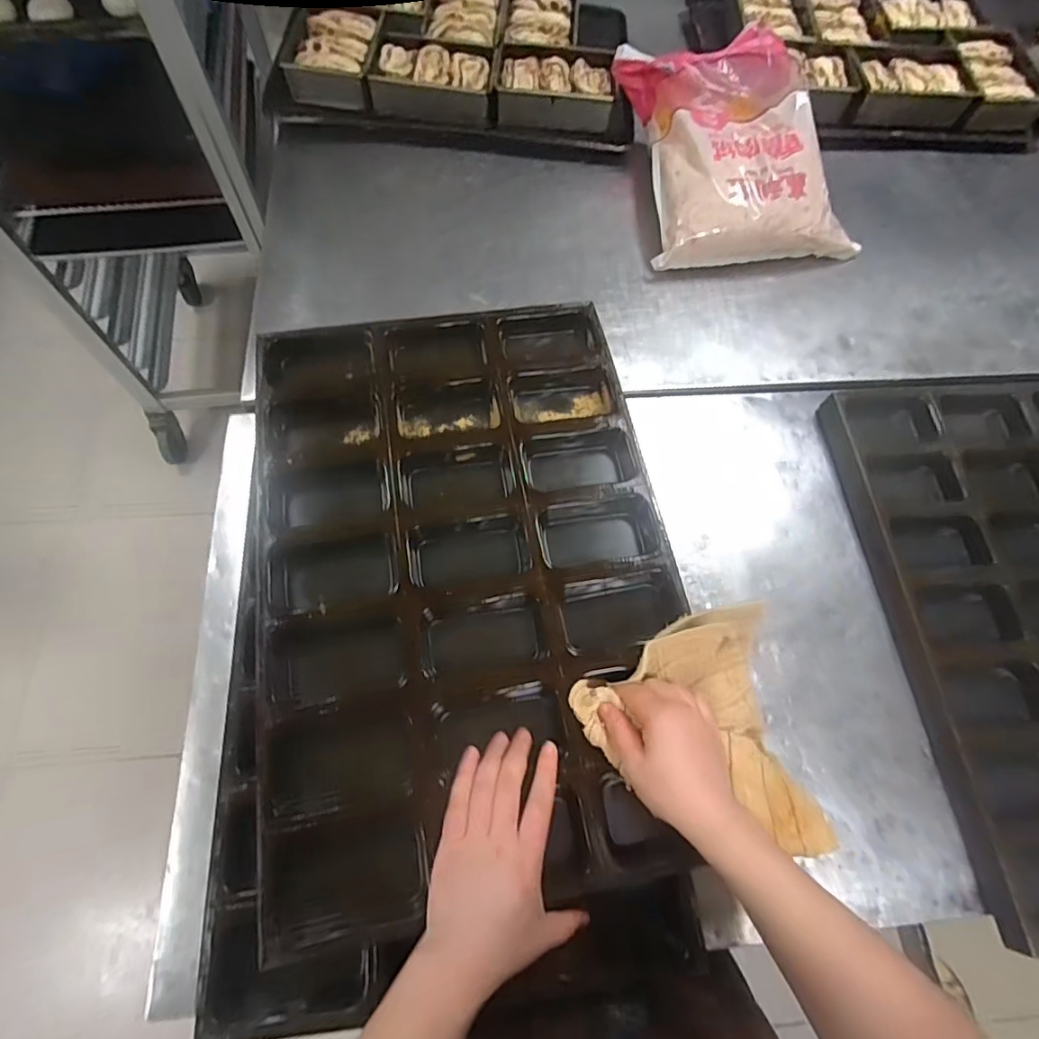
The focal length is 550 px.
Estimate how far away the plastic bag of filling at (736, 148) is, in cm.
80.7
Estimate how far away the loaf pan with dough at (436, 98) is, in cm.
88.0
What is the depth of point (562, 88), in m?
0.862
